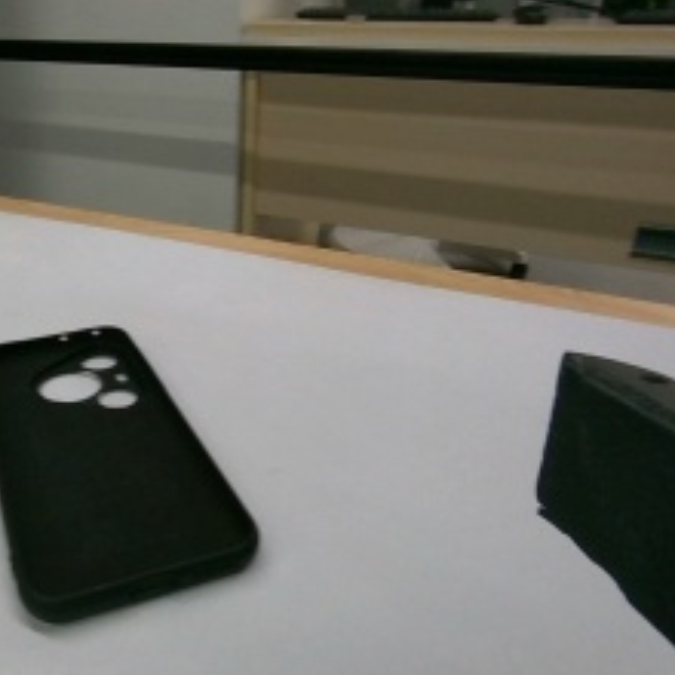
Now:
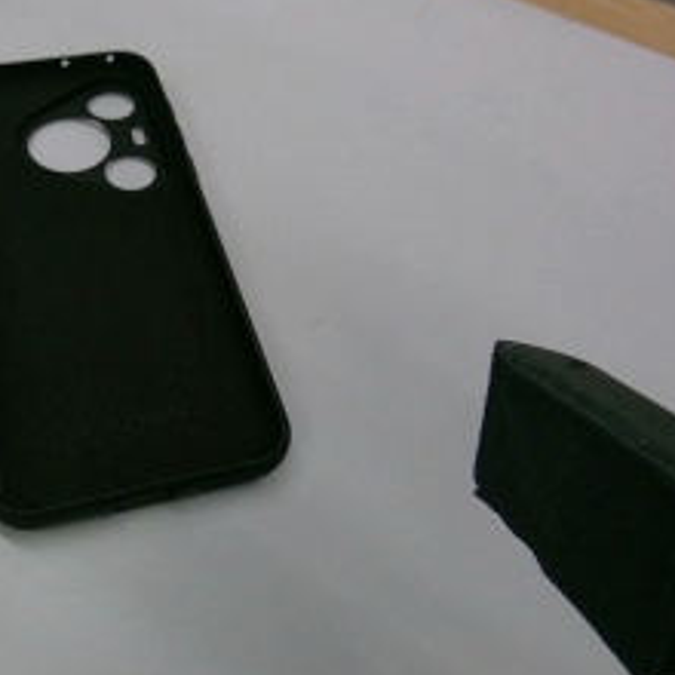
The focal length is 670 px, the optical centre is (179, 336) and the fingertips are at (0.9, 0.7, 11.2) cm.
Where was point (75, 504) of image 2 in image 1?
[95, 592]
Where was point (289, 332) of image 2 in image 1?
[254, 480]
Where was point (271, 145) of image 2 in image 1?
[222, 373]
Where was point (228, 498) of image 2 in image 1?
[220, 589]
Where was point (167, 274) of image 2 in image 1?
[153, 453]
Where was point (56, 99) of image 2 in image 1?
[59, 361]
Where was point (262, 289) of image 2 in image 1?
[228, 457]
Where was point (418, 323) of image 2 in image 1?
[358, 468]
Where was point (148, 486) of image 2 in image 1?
[152, 572]
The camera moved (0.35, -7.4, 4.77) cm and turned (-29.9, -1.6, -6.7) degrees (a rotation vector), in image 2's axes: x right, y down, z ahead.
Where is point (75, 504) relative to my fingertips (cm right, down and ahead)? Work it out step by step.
In image 1: (95, 592)
Lens distortion: small
With the camera's turn undone = (95, 592) rotated by (29.9, 1.6, 6.7) degrees = (111, 221)
Parallax in y = 221 - 504 = -283 px
Pixels from centre = 221 - 336 = -115 px
Depth = (focal length * move down - pixels from centre * move ahead) / parallax = (670 * (-7.4) - (-115) * 4.77) / (-283) = (-4958 - (-548.55)) / (-283) = -4409.45 / (-283) = 15.6 cm
Right of the camera = (x - centre x) * depth / focal length = (75 - 179) * 15.6 / 670 = -2.4 cm
Down from the camera = (y - centre y) * depth / focal length = (504 - 336) * 15.6 / 670 = 3.9 cm
From the fingertips = (right, down, depth) - fingertips = (-2.4, 3.9, 15.6) - (0.9, 0.7, 11.2) = (-3.3, 3.2, 4.4) cm
Would the fingertips close on that exact spot? no
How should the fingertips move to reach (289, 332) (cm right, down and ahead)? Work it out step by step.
In image 1: (254, 480)
Lens distortion: small
With the camera's turn undone = (254, 480) rotated by (29.9, 1.6, 6.7) degrees = (279, 131)
Parallax in y = 131 - 332 = -201 px
Pixels from centre = 131 - 336 = -205 px
Depth = (focal length * move down - pixels from centre * move ahead) / parallax = (670 * (-7.4) - (-205) * 4.77) / (-201) = (-4958 - (-977.85)) / (-201) = -3980.15 / (-201) = 19.8 cm
Right of the camera = (x - centre x) * depth / focal length = (289 - 179) * 19.8 / 670 = 3.3 cm
Down from the camera = (y - centre y) * depth / focal length = (332 - 336) * 19.8 / 670 = -0.1 cm
From the fingertips = (right, down, depth) - fingertips = (3.3, -0.1, 19.8) - (0.9, 0.7, 11.2) = (2.4, -0.8, 8.6) cm
Would the fingertips close on that exact spot? no
